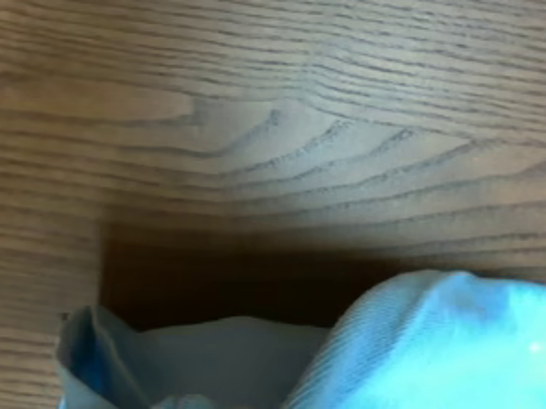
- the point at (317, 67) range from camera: 282 mm
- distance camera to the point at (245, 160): 284 mm
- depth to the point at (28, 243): 277 mm
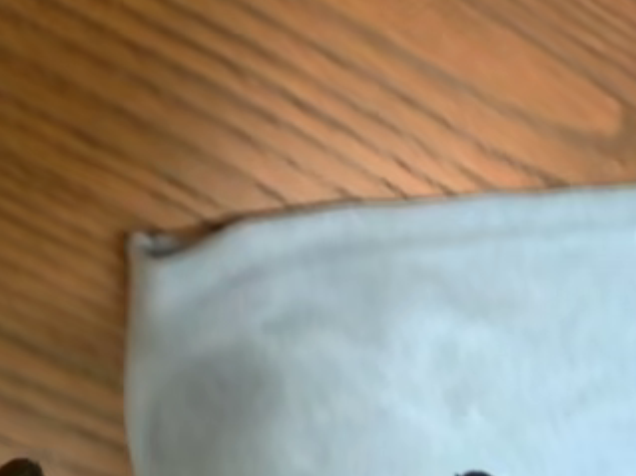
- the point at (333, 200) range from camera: 160 mm
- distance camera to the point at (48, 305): 146 mm
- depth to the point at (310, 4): 155 mm
